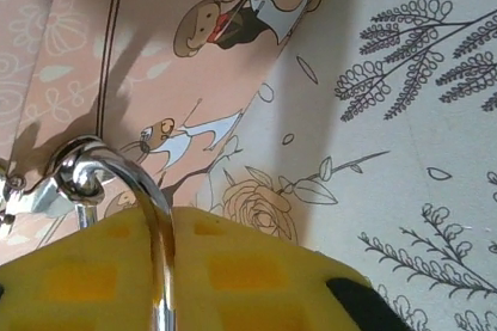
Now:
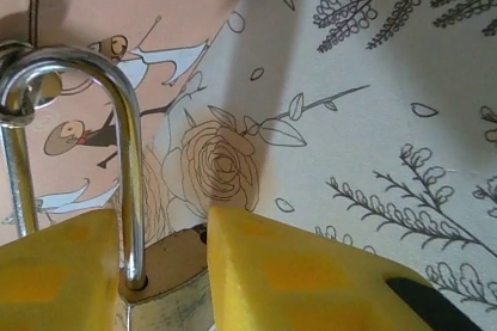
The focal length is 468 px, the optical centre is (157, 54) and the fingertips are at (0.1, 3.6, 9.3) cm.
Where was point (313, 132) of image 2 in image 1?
[343, 191]
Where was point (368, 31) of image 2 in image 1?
[384, 104]
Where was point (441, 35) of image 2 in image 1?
[447, 109]
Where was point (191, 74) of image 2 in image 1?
[228, 138]
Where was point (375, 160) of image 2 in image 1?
[400, 217]
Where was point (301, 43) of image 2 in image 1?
[326, 113]
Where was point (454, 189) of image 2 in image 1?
[472, 244]
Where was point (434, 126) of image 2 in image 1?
[448, 187]
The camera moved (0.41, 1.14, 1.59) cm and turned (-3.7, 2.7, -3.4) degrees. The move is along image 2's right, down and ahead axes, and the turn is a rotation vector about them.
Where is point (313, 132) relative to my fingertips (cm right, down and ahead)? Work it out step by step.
Same point in image 1: (343, 191)
Lens distortion: small
With the camera's turn undone = (343, 191) rotated by (3.7, -2.7, 3.4) degrees = (308, 166)
Shift in y = 166 - 132 = 34 px
Pixels from centre = 166 - 54 = 112 px
Depth = (focal length * move down - pixels from centre * move ahead) / shift = (468 * 1.14 - 112 * 1.59) / 34 = (533.52 - 178.08) / 34 = 355.44 / 34 = 10.5 cm
Right of the camera = (x - centre x) * depth / focal length = (313 - 157) * 10.5 / 468 = 3.5 cm
Down from the camera = (y - centre y) * depth / focal length = (132 - 54) * 10.5 / 468 = 1.8 cm
From the fingertips = (right, down, depth) - fingertips = (3.5, 1.8, 10.5) - (0.1, 3.6, 9.3) = (3.4, -1.8, 1.2) cm
Is that point where the fingertips would close? no
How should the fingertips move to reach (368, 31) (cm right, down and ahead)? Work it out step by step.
Same point in image 1: (384, 104)
Lens distortion: small
With the camera's turn undone = (384, 104) rotated by (3.7, -2.7, 3.4) degrees = (354, 85)
Shift in y = 85 - 31 = 54 px
Pixels from centre = 85 - 54 = 31 px
Depth = (focal length * move down - pixels from centre * move ahead) / shift = (468 * 1.14 - 31 * 1.59) / 54 = (533.52 - 49.29) / 54 = 484.23 / 54 = 9.0 cm
Right of the camera = (x - centre x) * depth / focal length = (368 - 157) * 9.0 / 468 = 4.1 cm
Down from the camera = (y - centre y) * depth / focal length = (31 - 54) * 9.0 / 468 = -0.4 cm
From the fingertips = (right, down, depth) - fingertips = (4.1, -0.4, 9.0) - (0.1, 3.6, 9.3) = (4.0, -4.0, -0.3) cm
Is that point where the fingertips would close? no
